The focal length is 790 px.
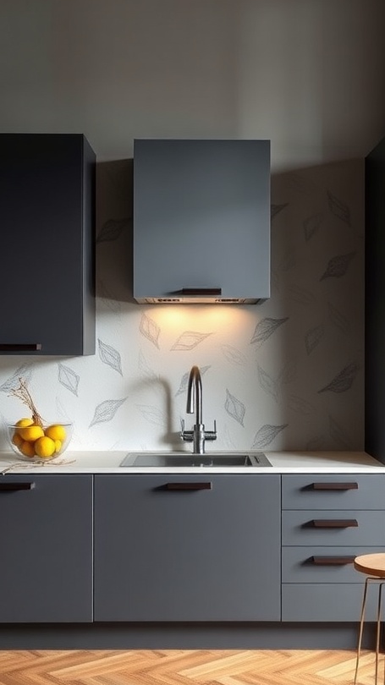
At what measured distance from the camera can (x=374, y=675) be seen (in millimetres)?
2864

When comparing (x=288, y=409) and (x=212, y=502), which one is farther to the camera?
(x=288, y=409)

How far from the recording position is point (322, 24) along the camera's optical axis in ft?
12.0

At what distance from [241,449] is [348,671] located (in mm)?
1075

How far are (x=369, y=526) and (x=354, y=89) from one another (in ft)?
6.48

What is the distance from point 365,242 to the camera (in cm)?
360

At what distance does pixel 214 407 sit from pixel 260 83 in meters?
1.50

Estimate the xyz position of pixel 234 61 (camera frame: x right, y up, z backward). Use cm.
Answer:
(19, 129, -364)

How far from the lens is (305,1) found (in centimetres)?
364

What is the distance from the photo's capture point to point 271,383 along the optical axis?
3618 mm

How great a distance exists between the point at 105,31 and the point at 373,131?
131 centimetres

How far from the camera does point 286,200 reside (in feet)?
11.9

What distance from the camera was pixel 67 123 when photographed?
143 inches

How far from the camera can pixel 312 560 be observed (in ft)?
10.0

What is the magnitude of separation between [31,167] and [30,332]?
67 cm

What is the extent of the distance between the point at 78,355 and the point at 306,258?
1.14 metres

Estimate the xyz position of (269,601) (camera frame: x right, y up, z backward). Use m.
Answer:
(0.30, -1.02, -3.05)

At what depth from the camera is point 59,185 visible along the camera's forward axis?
10.6 ft

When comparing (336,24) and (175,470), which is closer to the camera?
(175,470)

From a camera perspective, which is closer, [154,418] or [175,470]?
[175,470]

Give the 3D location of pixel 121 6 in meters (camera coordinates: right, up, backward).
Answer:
(-0.33, 1.54, -3.64)
